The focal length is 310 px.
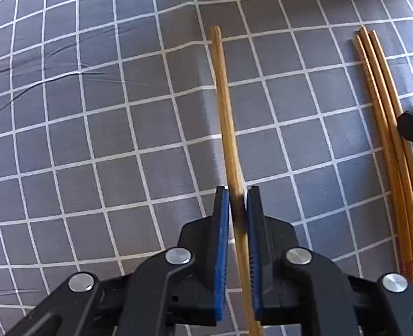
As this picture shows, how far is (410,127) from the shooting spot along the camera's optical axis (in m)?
0.145

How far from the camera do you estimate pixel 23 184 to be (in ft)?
0.538

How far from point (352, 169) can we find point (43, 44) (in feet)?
0.678

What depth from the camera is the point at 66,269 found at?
161 mm

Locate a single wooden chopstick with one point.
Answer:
(226,114)

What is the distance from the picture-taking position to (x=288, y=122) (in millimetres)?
164

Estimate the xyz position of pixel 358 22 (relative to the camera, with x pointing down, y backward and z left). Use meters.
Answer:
(-0.093, -0.168, -0.099)

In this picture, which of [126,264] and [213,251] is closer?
[213,251]

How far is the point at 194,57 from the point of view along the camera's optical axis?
16.7 centimetres

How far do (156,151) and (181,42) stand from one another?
0.211 ft

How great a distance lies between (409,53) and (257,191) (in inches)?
6.01

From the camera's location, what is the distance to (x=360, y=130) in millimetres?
163

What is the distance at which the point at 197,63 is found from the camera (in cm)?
16.6

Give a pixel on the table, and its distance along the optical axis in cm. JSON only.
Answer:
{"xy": [63, 92], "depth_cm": 16.7}

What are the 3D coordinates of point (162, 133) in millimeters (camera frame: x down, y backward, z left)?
(-18, -165, 24)

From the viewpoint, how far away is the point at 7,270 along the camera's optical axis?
160 mm

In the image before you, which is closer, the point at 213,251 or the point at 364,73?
the point at 213,251

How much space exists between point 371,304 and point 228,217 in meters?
0.056

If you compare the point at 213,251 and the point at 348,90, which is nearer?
the point at 213,251
